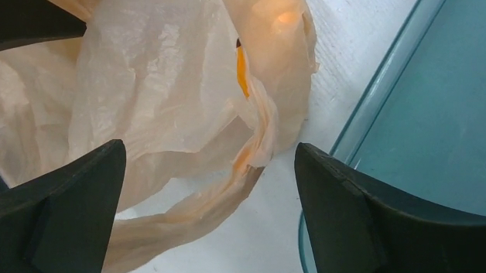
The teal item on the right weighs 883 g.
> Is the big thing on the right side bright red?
No, it's teal
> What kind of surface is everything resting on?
A plain, pale whitish surface
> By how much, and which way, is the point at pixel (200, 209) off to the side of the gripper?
0.5 centimetres to the left.
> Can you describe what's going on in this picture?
Dark gripper fingers reach in from the lower edge toward a crumpled, translucent, tan-coloured bag or sheet with a bit of orange on it. A teal item with a rounded rim fills the right side, and another dark, pointed shape pokes in at the upper left. Everything is over a pale surface.
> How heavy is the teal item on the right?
883 g
